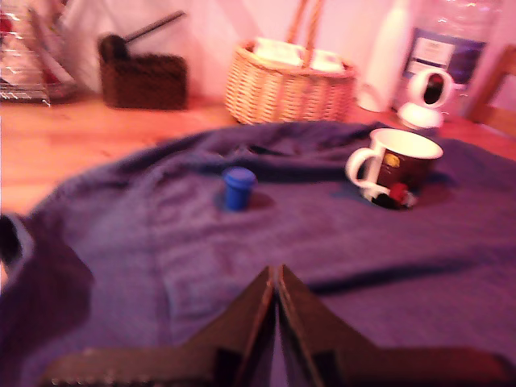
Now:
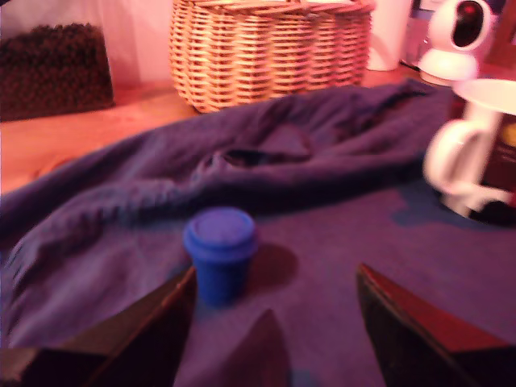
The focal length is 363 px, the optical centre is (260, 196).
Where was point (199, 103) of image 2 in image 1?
[239, 116]
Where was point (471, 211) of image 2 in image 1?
[372, 198]
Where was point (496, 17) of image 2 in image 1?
[461, 86]
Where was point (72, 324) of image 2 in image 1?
[175, 203]
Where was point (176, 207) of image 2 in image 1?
[221, 168]
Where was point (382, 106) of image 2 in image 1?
[351, 136]
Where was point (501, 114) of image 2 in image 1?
[384, 148]
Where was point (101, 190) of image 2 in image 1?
[188, 154]
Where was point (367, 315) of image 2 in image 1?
on the gripper
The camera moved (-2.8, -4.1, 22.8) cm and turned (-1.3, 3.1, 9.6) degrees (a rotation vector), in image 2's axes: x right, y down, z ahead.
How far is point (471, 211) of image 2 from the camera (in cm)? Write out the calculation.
Match in image 1: (372, 198)
Lens distortion: small
Corrected for the turn = (372, 198) rotated by (1.3, -3.1, -9.6) degrees = (349, 173)
Shift in x = 349 − 471 = -122 px
Pixels from centre = 349 − 260 = 89 px
Depth = (focal length × move right − pixels from centre × move ahead) / shift = (363 × (-2.8) − 89 × 22.8) / (-122) = (-1016.4 − 2029.2) / (-122) = -3045.6 / (-122) = 25.0 cm
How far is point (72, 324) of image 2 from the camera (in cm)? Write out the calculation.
Match in image 1: (175, 203)
Lens distortion: small
Corrected for the turn = (175, 203) rotated by (1.3, -3.1, -9.6) degrees = (156, 211)
Shift in y = 211 − 324 = -113 px
Pixels from centre = 211 − 196 = 15 px
Depth = (focal length × move down − pixels from centre × move ahead) / shift = (363 × (-4.1) − 15 × 22.8) / (-113) = (-1488.3 − 342) / (-113) = -1830.3 / (-113) = 16.2 cm
